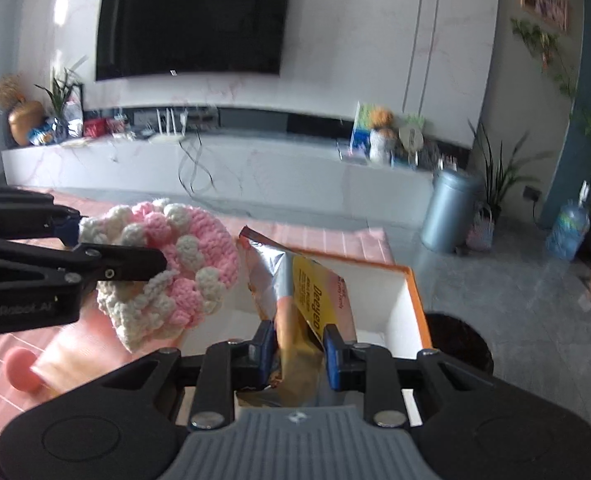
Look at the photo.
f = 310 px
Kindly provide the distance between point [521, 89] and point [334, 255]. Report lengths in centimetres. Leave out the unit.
193.3
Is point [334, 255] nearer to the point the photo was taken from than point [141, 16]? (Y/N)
Y
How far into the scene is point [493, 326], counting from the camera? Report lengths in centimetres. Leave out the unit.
102.7
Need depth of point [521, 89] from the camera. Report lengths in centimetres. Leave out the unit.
136.4
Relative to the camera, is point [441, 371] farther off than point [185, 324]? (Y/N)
N
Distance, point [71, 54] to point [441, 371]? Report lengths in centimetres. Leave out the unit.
250.1
